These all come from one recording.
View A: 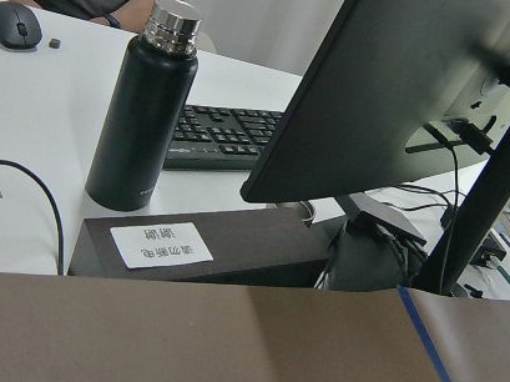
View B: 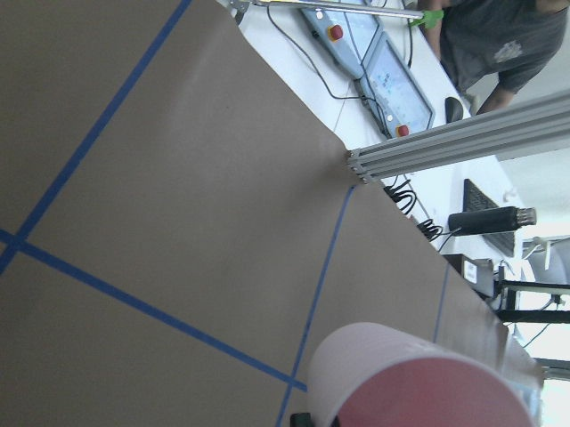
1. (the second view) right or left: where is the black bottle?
right
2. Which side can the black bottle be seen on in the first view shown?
left
